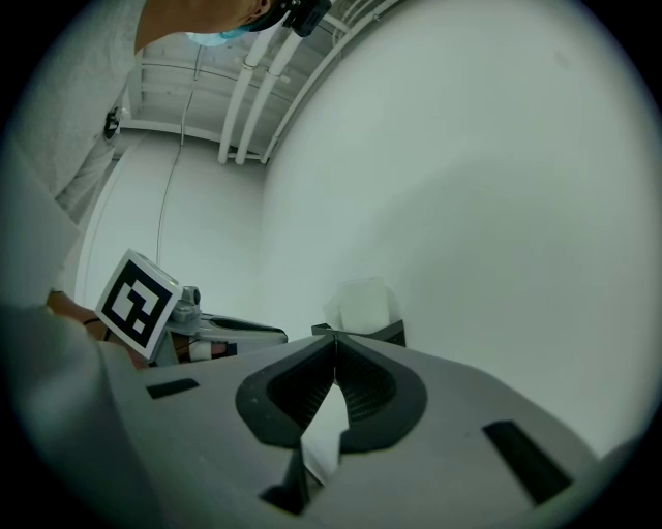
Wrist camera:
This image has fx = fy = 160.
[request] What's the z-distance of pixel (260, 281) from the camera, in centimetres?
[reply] 115.2 cm
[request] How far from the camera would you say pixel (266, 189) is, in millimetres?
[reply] 1375 mm
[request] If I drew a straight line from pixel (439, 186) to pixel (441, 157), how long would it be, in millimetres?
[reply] 62 mm
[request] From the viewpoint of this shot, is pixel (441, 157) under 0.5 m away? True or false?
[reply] true
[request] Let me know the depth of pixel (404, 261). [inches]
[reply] 11.2 in
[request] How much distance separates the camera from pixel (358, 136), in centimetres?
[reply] 41.4 cm
